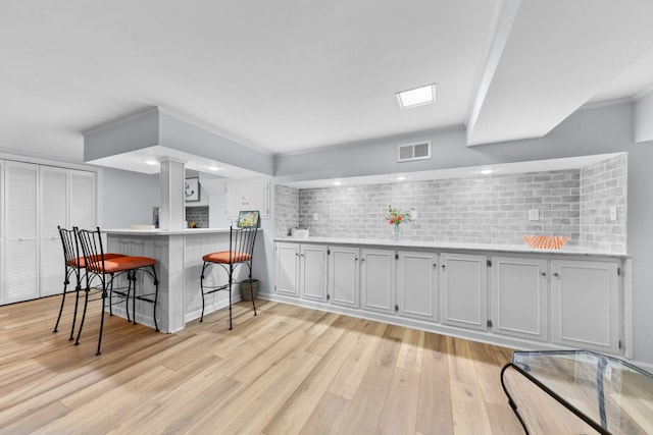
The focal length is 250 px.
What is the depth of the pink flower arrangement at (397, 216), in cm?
335.6
